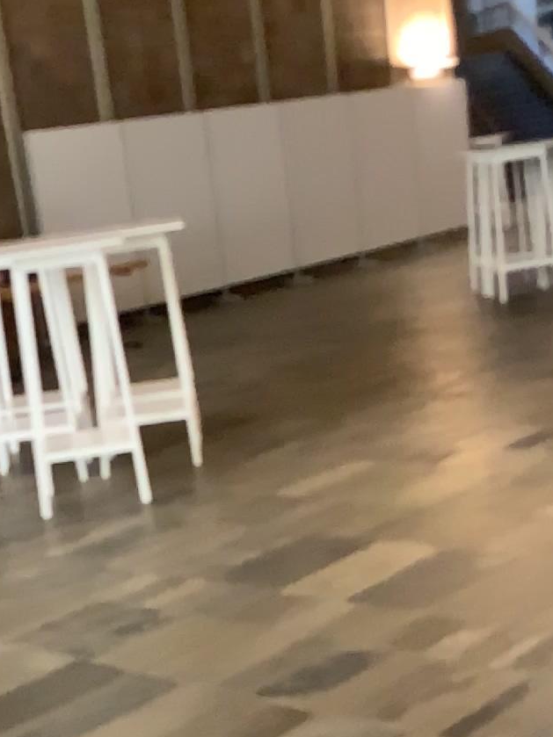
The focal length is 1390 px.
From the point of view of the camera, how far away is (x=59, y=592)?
481 cm

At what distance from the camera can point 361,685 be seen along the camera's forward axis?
375 centimetres

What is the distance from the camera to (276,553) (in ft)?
16.3

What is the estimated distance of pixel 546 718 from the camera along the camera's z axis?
11.2 feet

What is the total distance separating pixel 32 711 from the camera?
12.5 ft
